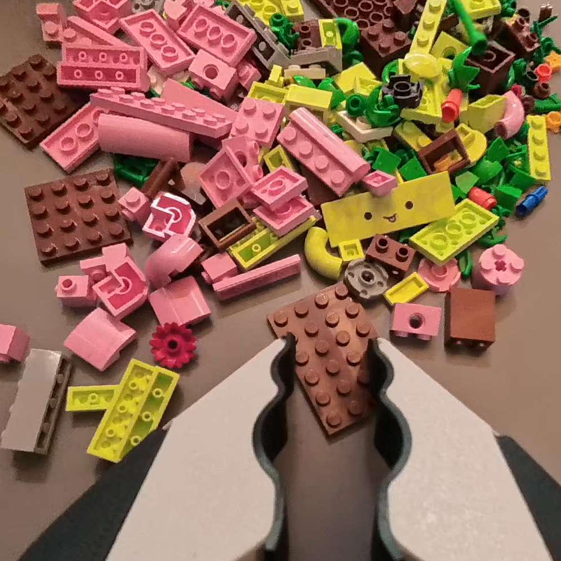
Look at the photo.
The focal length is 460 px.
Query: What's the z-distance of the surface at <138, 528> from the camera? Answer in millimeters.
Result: 69
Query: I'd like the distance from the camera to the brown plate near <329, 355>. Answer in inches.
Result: 6.1
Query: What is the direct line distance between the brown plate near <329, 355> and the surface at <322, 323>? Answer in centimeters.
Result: 1.2
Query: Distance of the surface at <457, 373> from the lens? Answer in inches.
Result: 6.0
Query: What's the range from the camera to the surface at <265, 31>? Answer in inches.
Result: 8.4
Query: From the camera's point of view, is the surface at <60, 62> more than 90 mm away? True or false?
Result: true
